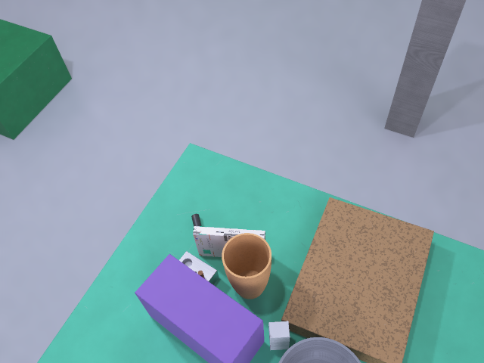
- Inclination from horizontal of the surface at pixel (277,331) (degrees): 0
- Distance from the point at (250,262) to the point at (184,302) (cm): 15.2
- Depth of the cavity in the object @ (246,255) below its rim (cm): 10.9
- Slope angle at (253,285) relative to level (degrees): 87
